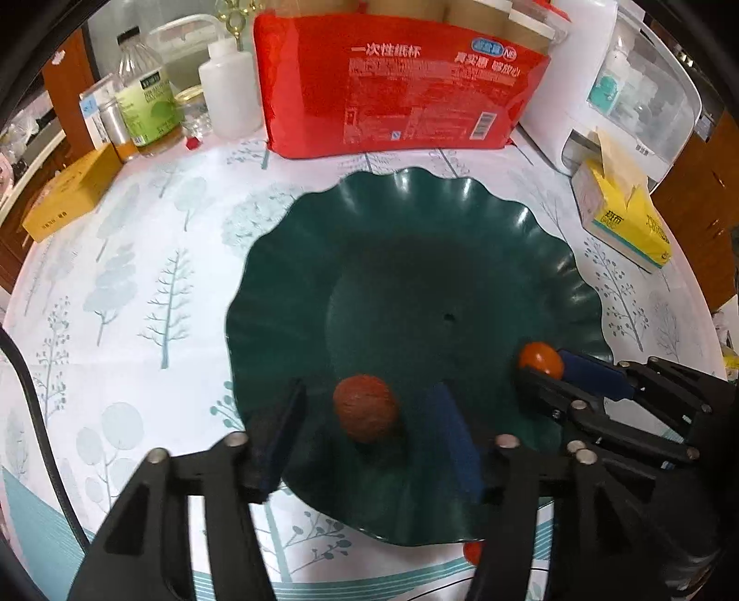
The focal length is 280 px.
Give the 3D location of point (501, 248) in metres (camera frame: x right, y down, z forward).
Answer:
(0.100, -0.049, 0.193)

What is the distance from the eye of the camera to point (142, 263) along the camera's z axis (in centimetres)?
17.9

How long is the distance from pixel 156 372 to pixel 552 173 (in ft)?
1.49

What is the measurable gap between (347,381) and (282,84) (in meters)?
0.22

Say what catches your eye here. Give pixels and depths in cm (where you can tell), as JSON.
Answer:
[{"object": "dark green scalloped plate", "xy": [416, 259], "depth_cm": 18.4}, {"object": "wrinkled brown fruit", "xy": [366, 408], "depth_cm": 11.7}, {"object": "yellow box", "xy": [69, 199]}]

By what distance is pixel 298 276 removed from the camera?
16.3 centimetres

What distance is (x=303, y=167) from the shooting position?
9.25 inches

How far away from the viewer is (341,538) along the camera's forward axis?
0.11m

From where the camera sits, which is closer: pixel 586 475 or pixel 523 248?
pixel 586 475

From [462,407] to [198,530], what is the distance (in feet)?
0.52

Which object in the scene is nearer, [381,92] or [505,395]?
[505,395]

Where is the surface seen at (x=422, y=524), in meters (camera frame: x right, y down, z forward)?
(0.025, 0.097, 0.103)

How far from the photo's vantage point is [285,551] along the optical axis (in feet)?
0.35

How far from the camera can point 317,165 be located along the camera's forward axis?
0.777 feet

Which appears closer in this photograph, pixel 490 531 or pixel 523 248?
pixel 490 531

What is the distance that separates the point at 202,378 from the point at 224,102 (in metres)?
0.28

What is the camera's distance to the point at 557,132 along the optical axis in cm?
23.9

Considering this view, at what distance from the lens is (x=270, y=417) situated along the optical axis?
0.290 ft
